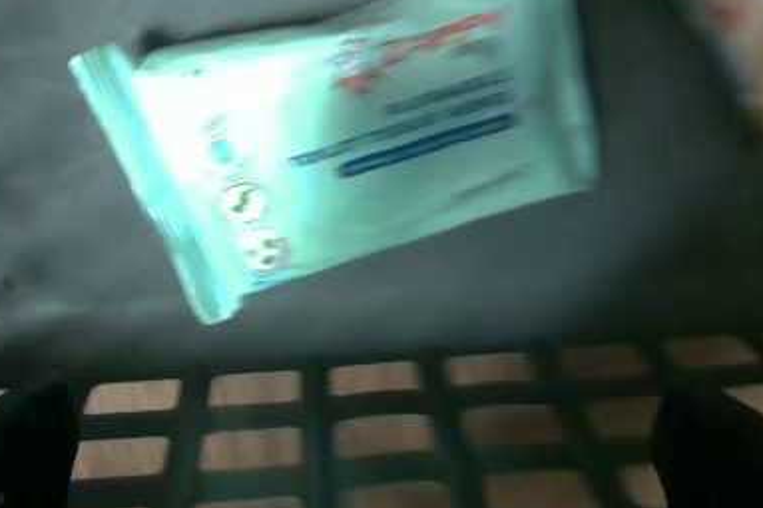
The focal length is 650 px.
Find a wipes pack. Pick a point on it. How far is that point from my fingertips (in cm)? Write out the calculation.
Where the fingertips would meet: pixel (352, 411), depth ≈ 9.5 cm
Wipes pack: pixel (325, 140), depth ≈ 17.2 cm
Ahead = object depth - fingertip depth = 17.2 - 9.5 = 7.7 cm
Right of the fingertips ≈ -0.8 cm
Down from the fingertips ≈ -4.5 cm
Straight-line distance = √(ahead² + right² + down²) = √(7.7² + (-0.8)² + (-4.5)²) = 9.0 cm
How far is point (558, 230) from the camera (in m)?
0.205
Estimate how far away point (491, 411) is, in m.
0.203
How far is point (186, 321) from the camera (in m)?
0.207
